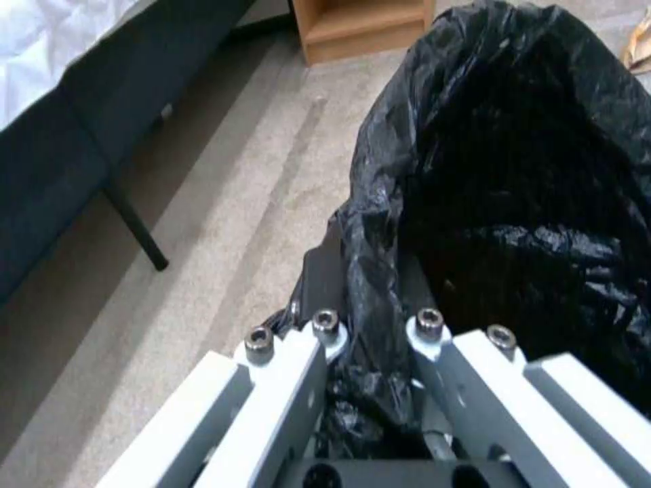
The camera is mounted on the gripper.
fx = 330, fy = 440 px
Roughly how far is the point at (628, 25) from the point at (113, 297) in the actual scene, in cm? 123 cm
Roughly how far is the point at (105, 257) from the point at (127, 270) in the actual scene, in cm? 11 cm
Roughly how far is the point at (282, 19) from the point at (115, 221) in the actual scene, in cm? 91 cm
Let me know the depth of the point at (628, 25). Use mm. 745 mm
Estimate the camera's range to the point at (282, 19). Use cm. 137 cm
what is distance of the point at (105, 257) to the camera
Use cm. 78 cm
